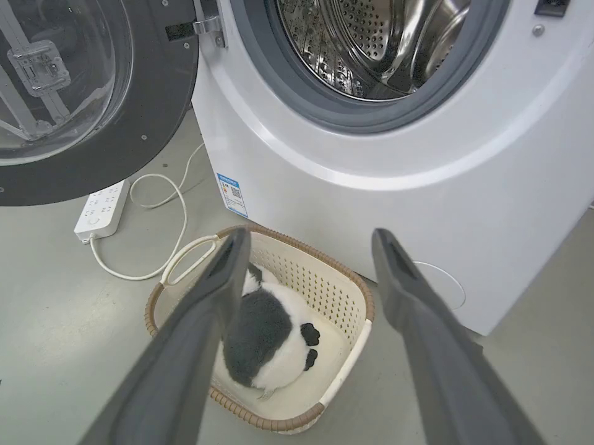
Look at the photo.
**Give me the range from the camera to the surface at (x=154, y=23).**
39.6 cm.

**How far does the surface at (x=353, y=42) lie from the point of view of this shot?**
68.4 cm.

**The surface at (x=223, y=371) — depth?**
47.8 cm.

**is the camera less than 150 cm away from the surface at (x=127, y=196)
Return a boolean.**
True

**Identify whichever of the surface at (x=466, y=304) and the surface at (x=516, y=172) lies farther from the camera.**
The surface at (x=466, y=304).

